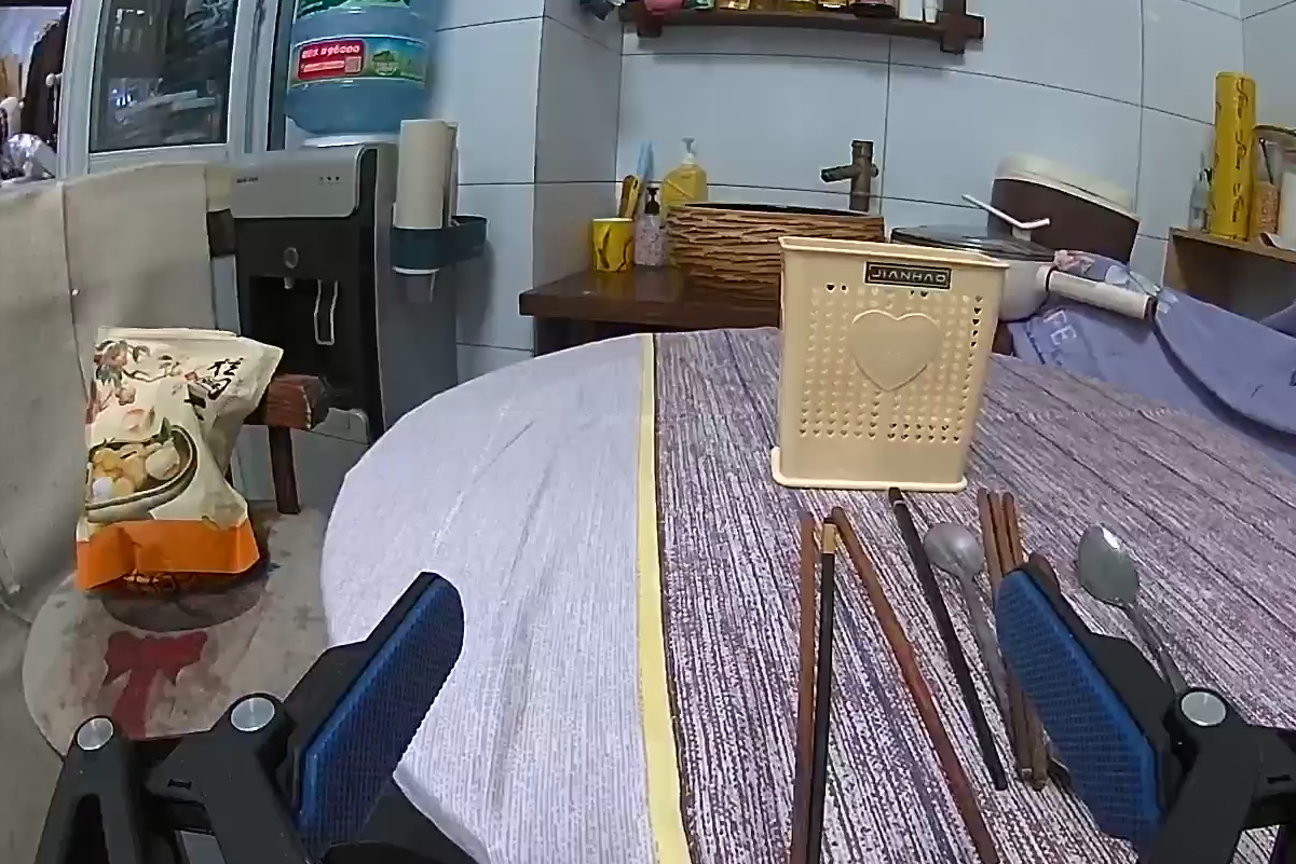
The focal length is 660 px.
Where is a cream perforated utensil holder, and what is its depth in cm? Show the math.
Position in the image: (885, 331)
Edges: (781, 361), (985, 369)
Apparent span = √((985 − 781)² + (369 − 361)²) = 204 px
Physical span ≈ 13.1 cm
Distance from the camera = focal length × physical span ÷ apparent span = 660 × 13.1 ÷ 204 = 42.4 cm
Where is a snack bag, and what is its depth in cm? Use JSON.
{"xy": [172, 394], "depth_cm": 41.7}
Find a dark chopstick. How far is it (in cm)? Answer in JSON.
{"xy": [837, 516], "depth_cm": 38.1}
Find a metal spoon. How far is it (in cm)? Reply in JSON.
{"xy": [1101, 560], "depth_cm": 30.9}
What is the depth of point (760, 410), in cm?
56.3
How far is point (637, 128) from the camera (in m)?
1.401
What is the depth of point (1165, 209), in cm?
124.3
